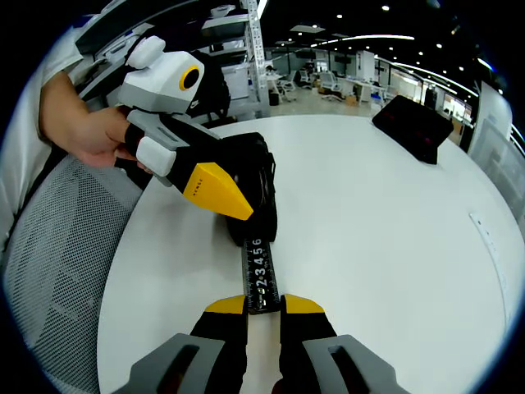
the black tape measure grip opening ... 2.4 cm
